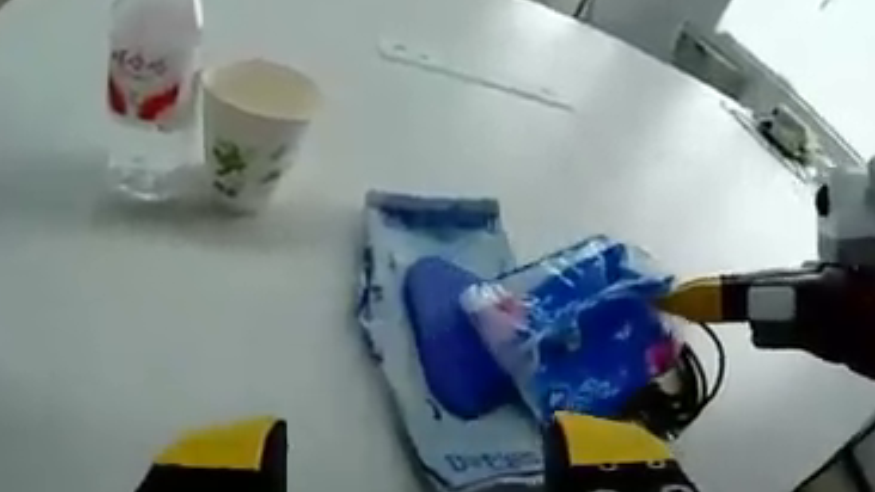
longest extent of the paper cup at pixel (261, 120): 0.091 metres
